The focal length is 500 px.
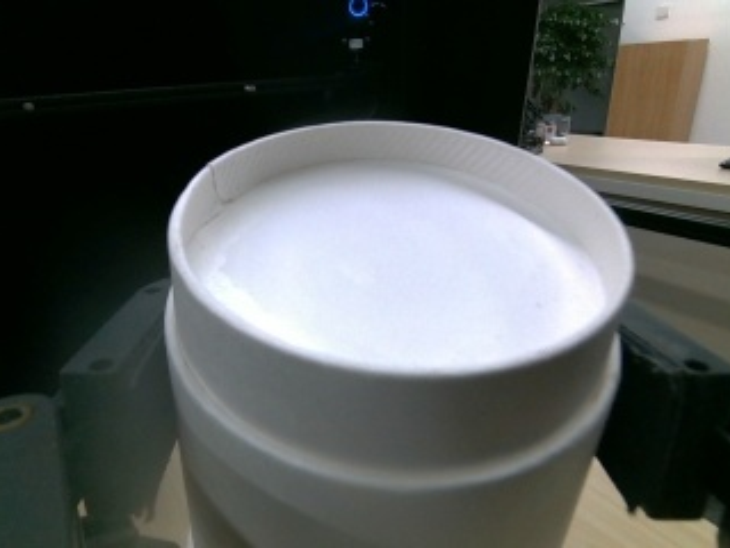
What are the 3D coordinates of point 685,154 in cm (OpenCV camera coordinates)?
(100.2, -37.7, 163.4)

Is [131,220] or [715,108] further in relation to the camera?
[715,108]

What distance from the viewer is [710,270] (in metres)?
1.345

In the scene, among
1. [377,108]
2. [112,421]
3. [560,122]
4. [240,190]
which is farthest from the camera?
[560,122]

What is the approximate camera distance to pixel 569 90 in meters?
4.028

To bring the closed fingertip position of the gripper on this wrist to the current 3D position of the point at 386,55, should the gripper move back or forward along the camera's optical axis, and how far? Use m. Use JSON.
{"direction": "forward", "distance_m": 1.249}

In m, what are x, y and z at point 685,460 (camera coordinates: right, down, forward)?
(0.048, 0.028, 0.078)

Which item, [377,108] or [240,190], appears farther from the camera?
[377,108]

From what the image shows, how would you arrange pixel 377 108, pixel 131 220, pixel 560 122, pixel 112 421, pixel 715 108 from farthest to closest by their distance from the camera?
pixel 715 108
pixel 560 122
pixel 377 108
pixel 131 220
pixel 112 421

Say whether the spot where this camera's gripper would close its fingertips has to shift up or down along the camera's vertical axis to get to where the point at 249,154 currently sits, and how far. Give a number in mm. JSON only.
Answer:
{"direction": "up", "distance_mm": 31}

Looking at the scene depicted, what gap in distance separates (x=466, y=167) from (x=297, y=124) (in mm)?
1355

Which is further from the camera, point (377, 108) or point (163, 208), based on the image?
point (377, 108)

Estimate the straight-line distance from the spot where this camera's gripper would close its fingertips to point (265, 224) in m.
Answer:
0.037

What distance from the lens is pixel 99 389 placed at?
0.067m

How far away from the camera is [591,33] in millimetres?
3943

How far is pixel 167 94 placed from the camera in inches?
45.72

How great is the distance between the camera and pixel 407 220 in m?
0.089

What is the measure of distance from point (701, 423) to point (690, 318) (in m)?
1.567

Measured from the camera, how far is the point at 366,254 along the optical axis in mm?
82

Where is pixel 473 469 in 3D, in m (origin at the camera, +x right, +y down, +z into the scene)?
(0.013, 0.024, 0.062)

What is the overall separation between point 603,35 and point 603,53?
13.5cm

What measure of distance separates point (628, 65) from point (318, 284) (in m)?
4.509

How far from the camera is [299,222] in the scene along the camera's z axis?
87mm

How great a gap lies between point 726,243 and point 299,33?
1.086m

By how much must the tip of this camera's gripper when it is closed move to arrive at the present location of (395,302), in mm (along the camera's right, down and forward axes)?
(5, -4, -38)

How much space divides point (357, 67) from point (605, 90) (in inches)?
136.22

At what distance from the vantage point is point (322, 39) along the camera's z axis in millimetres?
1363
